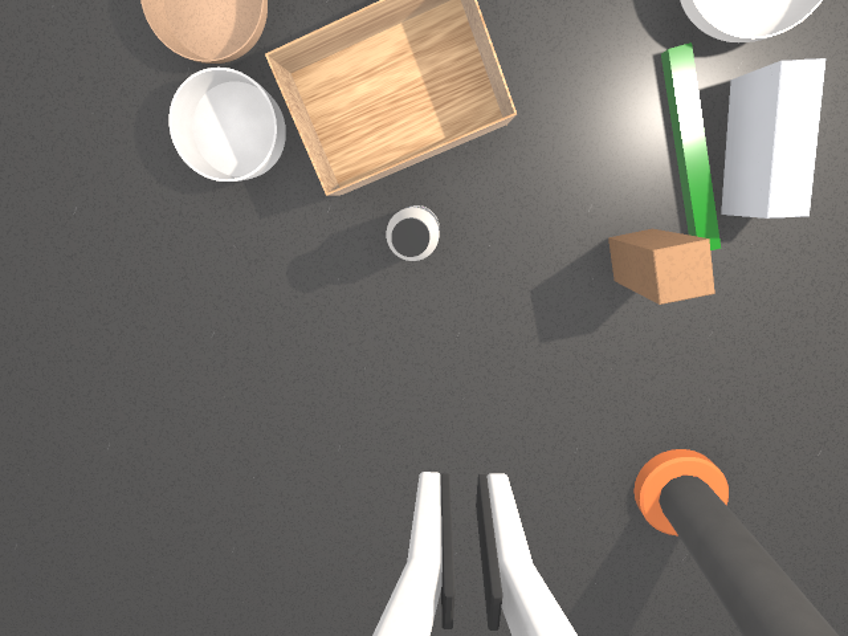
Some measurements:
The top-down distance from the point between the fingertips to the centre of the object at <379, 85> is 6.3 inches.
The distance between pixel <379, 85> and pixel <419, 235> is 6.7 inches.
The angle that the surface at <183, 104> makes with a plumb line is 4 degrees.
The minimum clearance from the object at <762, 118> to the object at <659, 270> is 2.5 inches.
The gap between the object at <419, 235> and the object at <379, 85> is 1.3 inches.
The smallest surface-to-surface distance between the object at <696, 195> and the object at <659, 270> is 1.3 inches.
